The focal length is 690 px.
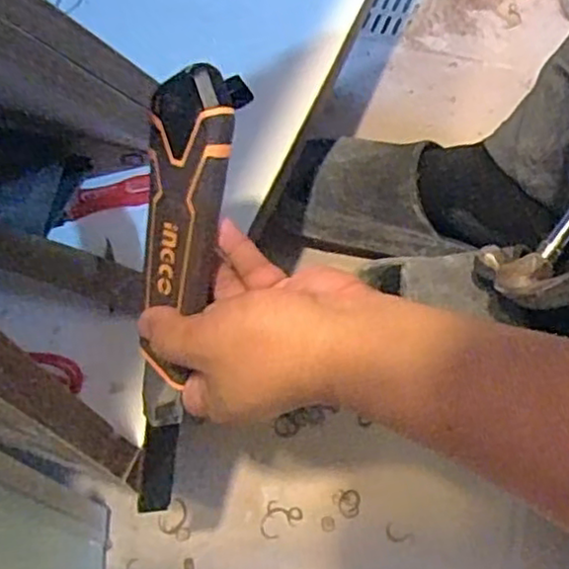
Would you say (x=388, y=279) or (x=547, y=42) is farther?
(x=547, y=42)

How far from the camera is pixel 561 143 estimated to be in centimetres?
51.1

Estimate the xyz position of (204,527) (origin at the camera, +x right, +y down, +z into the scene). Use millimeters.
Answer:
(-59, 187, 553)

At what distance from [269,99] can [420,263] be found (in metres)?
0.18

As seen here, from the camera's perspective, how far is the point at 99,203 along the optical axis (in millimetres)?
506

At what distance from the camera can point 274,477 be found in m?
0.56

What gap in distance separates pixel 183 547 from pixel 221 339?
29.3 cm

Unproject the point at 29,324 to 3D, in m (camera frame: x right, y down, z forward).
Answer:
(-0.164, 0.025, 0.471)

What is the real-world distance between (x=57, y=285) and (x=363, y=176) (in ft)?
0.86

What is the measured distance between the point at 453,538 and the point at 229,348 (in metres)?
0.30

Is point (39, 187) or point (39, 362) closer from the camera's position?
point (39, 362)

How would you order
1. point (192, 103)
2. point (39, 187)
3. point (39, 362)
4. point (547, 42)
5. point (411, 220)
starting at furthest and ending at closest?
point (547, 42) → point (411, 220) → point (39, 187) → point (39, 362) → point (192, 103)

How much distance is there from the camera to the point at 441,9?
0.81 meters

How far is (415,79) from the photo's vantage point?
0.76 meters

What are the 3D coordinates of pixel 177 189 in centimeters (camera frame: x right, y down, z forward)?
(-5.3, -4.9, 35.5)

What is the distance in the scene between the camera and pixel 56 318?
46.8cm

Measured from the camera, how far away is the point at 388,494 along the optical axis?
1.786 ft

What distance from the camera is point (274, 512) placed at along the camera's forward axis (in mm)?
551

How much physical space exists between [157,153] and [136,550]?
33.6 centimetres

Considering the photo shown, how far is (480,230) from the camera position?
0.58m

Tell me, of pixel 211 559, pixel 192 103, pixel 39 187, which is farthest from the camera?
pixel 211 559

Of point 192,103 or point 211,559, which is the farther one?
point 211,559

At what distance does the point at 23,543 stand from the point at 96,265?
9.79 inches
